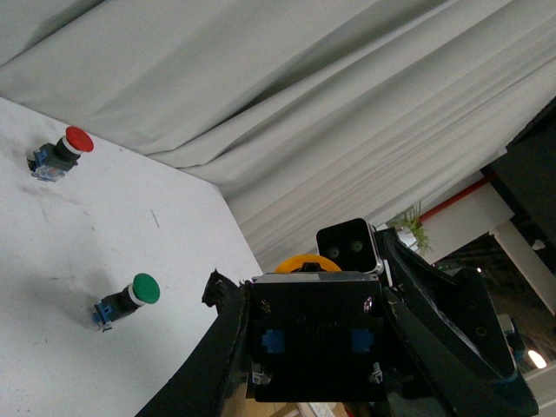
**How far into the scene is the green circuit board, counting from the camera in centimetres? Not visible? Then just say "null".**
null

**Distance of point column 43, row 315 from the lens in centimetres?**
~34.6 cm

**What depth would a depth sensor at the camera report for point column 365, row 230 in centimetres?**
~19.9 cm

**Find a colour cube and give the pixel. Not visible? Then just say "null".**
null

